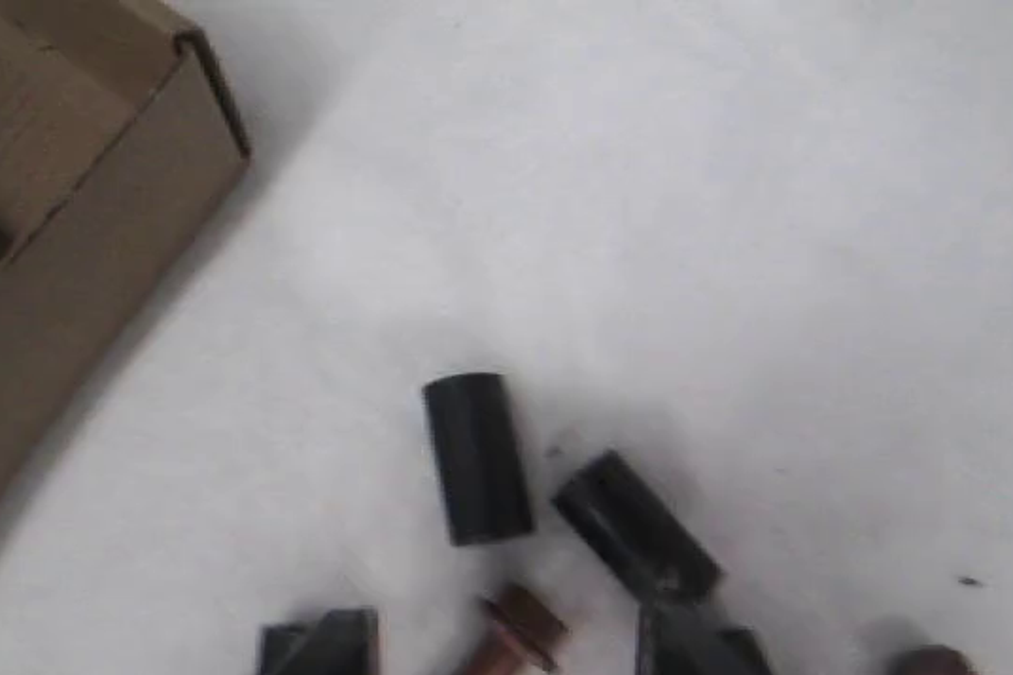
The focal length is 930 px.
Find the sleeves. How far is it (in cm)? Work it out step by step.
Position in the image: (475, 460)
Edges: (461, 375), (495, 542)
Size in the image = √((495 − 461)² + (542 − 375)²) = 170 px
True size ≈ 3.8 cm
Distance = focal length × true size ÷ size in the image = 930 × 3.8 ÷ 170 = 20.8 cm
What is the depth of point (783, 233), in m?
0.238
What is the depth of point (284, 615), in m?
0.204
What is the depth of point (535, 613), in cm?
20.8
